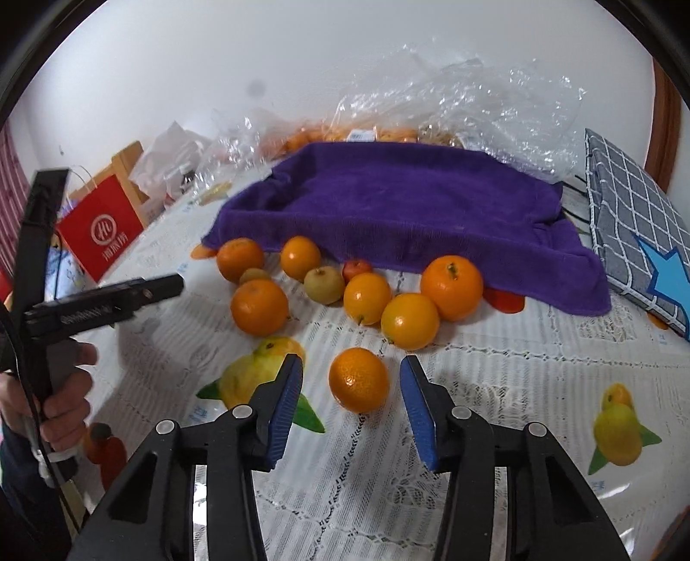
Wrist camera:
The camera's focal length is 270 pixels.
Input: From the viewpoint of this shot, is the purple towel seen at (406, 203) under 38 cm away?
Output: yes
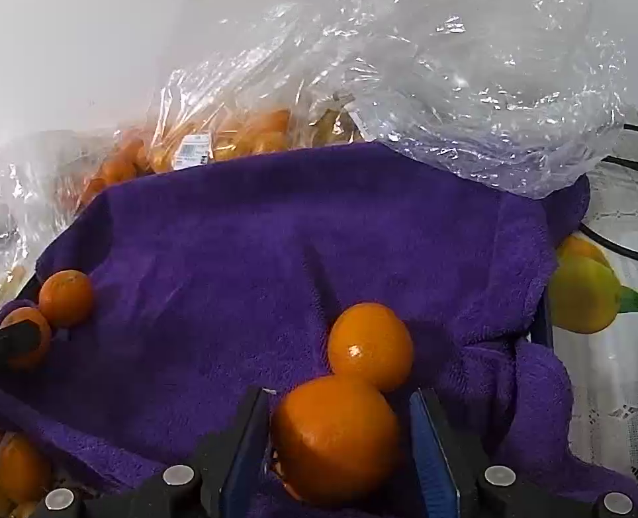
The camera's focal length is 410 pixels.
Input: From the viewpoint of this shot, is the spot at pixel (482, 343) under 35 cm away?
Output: yes
